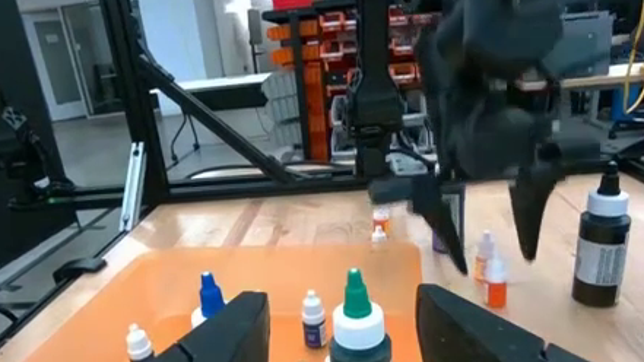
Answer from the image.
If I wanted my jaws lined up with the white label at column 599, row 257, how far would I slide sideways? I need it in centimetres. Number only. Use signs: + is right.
+23.3

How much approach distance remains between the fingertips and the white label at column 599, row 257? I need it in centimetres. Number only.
25.0

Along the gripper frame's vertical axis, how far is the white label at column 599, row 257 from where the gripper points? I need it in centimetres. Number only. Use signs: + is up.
-10.6

